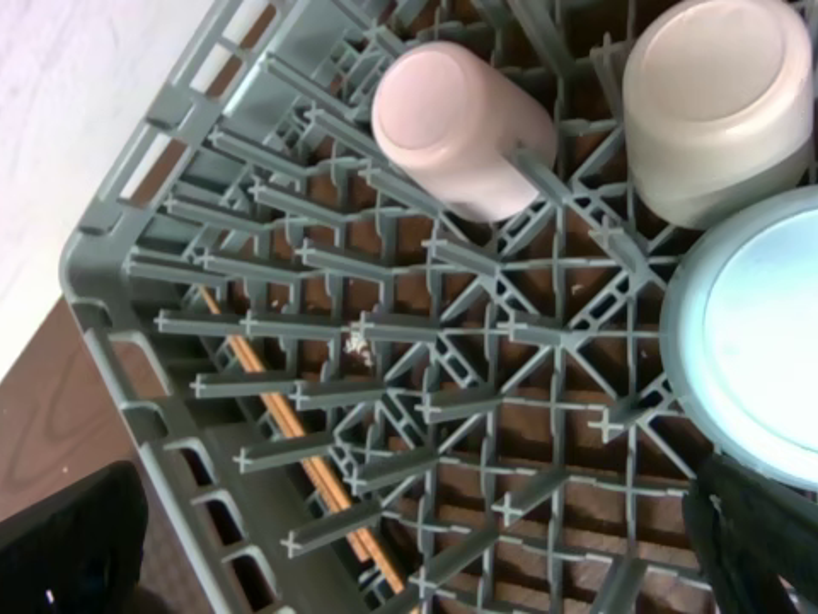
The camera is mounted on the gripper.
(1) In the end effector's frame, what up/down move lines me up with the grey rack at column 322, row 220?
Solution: 3.2 cm down
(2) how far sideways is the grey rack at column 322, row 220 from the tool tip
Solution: 5.9 cm to the left
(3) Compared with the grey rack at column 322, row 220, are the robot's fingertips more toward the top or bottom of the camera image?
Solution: bottom
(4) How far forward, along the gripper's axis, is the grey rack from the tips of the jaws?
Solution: 28.8 cm
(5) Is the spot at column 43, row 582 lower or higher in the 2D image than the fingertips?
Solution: lower
